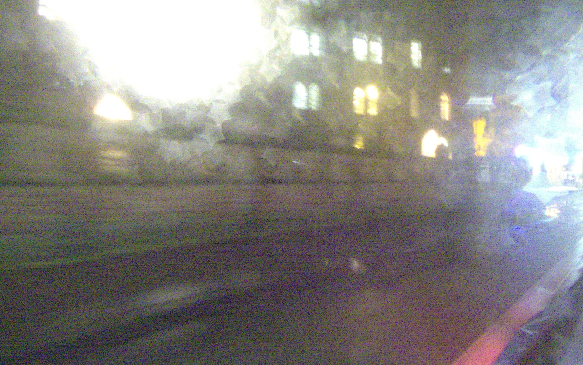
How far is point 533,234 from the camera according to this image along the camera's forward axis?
8.62 metres

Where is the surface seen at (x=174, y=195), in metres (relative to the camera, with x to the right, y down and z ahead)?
(-2.19, 0.31, 5.84)

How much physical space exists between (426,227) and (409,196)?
2919mm

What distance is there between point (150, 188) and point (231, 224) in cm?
182

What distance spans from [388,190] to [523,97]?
1517 inches

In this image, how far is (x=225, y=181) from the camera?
644 centimetres

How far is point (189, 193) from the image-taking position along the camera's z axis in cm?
608

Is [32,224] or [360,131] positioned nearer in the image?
[32,224]

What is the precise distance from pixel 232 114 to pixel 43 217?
16.9 m

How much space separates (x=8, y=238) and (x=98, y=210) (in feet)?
3.75

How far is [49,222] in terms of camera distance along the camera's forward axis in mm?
4518

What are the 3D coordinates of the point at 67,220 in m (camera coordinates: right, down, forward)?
(-3.39, 0.61, 4.65)

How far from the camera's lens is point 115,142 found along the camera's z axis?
523 cm

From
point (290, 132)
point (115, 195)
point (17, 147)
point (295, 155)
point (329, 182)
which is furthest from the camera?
point (290, 132)

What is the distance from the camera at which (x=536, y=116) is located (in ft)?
144

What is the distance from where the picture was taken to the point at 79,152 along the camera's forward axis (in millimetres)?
4744

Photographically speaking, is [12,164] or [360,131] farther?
[360,131]

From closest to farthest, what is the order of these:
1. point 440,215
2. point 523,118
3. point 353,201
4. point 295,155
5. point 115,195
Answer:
point 115,195, point 295,155, point 353,201, point 440,215, point 523,118

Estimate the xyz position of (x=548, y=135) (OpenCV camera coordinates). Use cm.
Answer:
(3959, -630, 4569)

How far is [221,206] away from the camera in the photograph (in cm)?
644

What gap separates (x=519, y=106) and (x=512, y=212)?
33318 millimetres

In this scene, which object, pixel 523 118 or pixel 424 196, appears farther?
pixel 523 118

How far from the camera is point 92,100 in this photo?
18.2 metres
